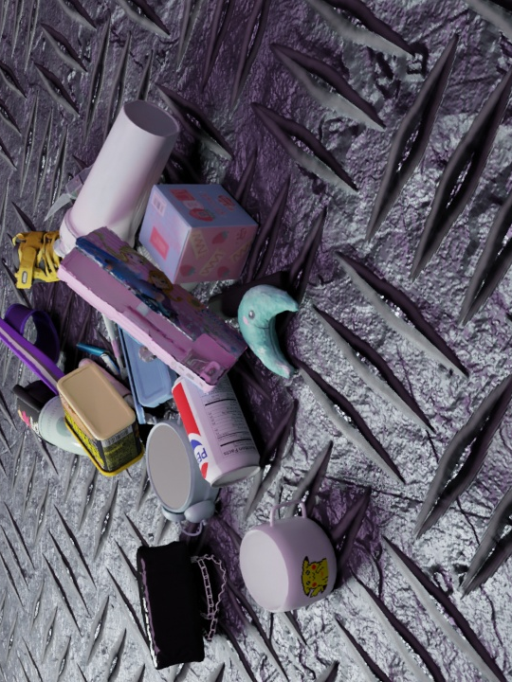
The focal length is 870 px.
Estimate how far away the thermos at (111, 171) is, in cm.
105.9
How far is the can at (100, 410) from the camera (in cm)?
124.1
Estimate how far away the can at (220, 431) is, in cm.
102.7
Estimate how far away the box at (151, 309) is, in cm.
99.6
